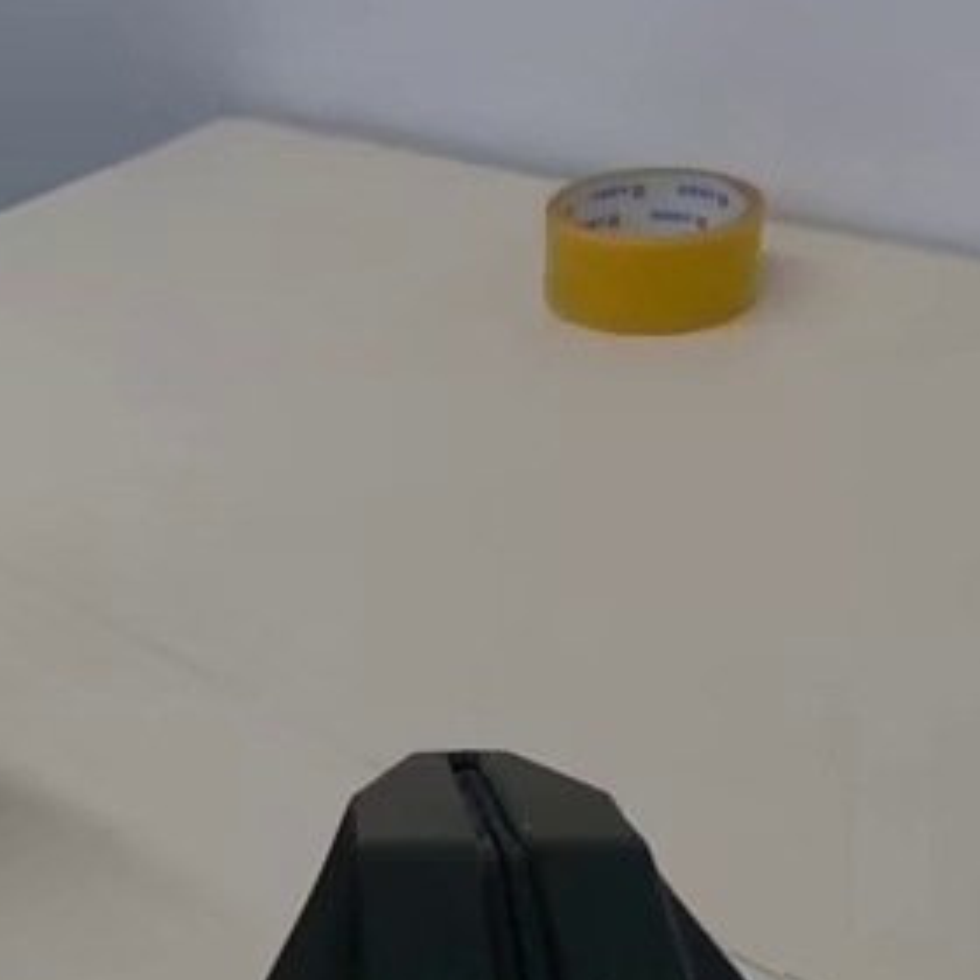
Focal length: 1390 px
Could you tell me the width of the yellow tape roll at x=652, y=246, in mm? 82
